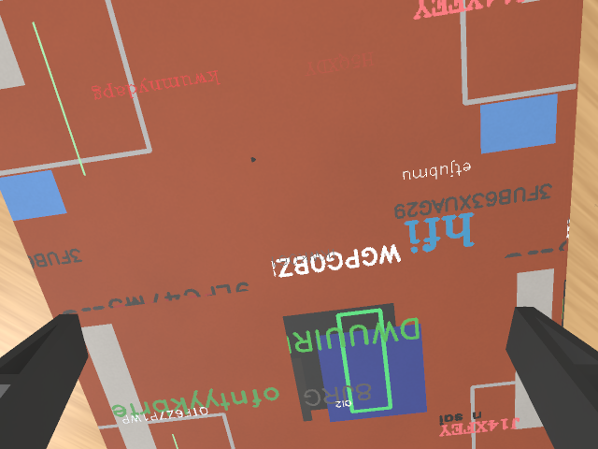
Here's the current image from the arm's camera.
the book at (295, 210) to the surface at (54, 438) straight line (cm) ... 14
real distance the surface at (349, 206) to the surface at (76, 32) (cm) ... 8
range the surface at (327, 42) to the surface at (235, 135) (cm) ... 3
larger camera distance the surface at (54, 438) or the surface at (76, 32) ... surface at (54, 438)
